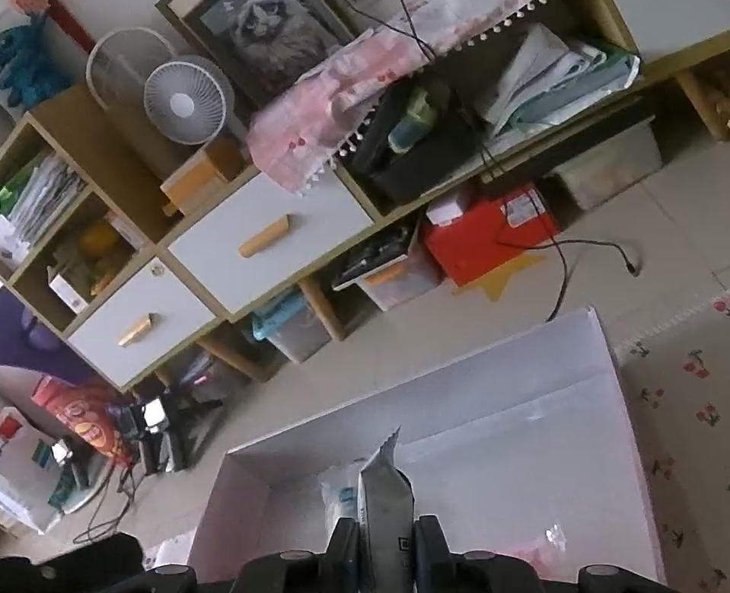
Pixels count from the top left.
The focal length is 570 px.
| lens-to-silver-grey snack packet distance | 10.7 centimeters |
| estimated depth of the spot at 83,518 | 142.2 centimeters |
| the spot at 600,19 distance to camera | 82.2 centimeters |
